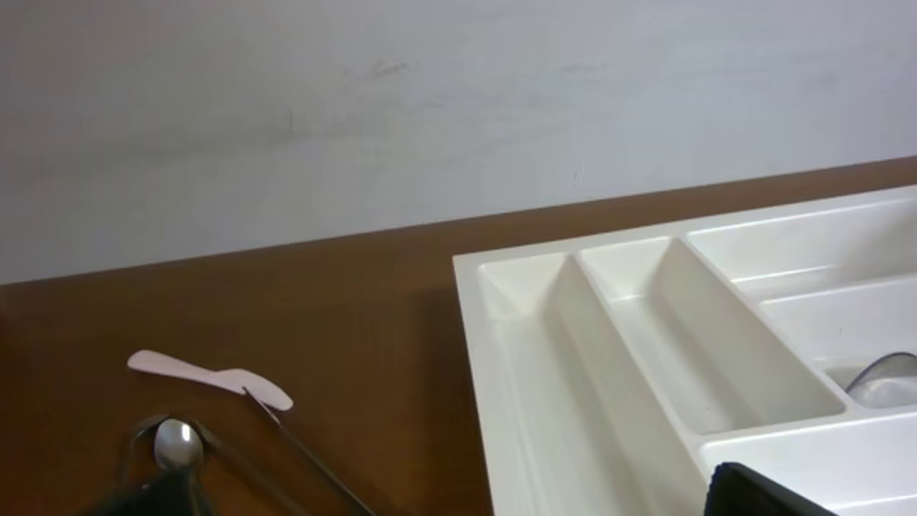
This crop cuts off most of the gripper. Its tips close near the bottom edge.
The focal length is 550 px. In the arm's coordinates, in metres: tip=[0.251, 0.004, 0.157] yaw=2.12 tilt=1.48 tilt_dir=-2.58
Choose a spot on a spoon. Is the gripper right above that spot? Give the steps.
Spoon: at (176, 441)
Going straight down, the gripper lands: below the image
Gap right in the image ≈ -0.196 m
Gap up in the image ≈ 0.184 m
Image right, in the arm's axes = (cos(yaw), sin(yaw)) = (cos(2.12), sin(2.12)) = (-0.522, 0.853)
Image up, in the arm's axes = (-sin(yaw), cos(yaw)) = (-0.853, -0.522)
Move = gap right × image right + gap up × image up = -0.196 × (-0.522, 0.853) + 0.184 × (-0.853, -0.522) = (-0.055, -0.263) m
New position = tip + move = (0.251, 0.004) + (-0.055, -0.263) = (0.196, -0.259) m
Distance to move = √((-0.055)² + (-0.263)²) = 0.269 m
Lined up (within 0.02 m)? 0.269 ≥ 0.02, so no
